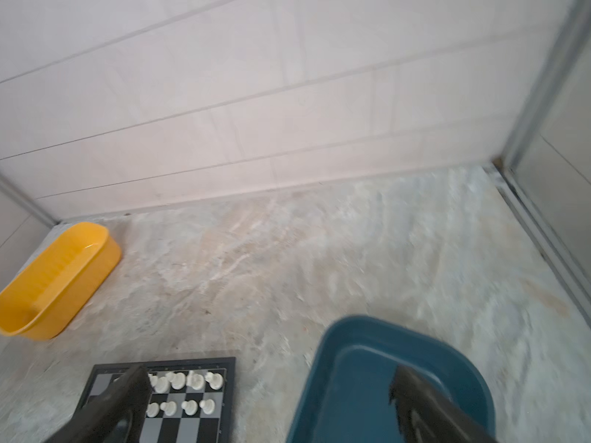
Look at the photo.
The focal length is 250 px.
Horizontal centring check: should the board seen at (199, 428) move left or right, with the camera held still?
Right
In camera-relative terms, what left/right, up/down and forward/back movement carries the board seen at (199, 428) to the position of the pawn seen at (214, 379)? (in cm)
Right by 1.3 centimeters; up by 4.5 centimeters; forward by 2.6 centimeters
